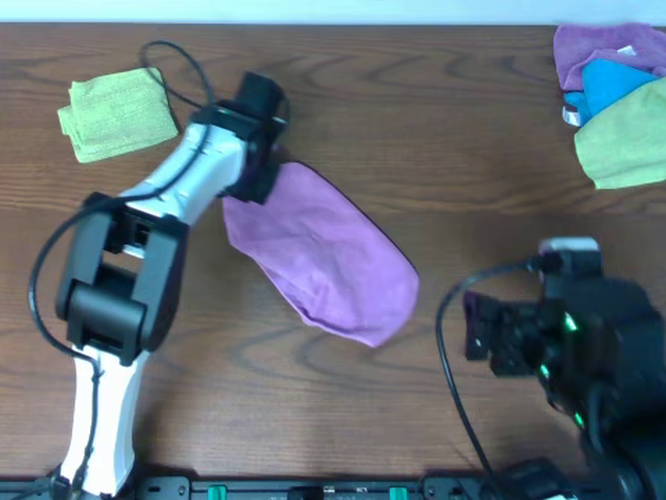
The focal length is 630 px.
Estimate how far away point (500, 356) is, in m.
0.57
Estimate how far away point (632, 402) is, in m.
0.45
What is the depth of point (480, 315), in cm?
57.7
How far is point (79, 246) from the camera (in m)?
0.54
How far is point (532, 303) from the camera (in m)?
0.58
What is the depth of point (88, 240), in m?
0.54
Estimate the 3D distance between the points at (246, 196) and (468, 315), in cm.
36.8
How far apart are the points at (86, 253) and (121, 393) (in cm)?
14.5
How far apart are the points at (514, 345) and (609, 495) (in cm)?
15.8
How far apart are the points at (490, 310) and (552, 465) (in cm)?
24.5
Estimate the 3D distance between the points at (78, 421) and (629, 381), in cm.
48.7
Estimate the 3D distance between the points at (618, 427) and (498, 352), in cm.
13.1
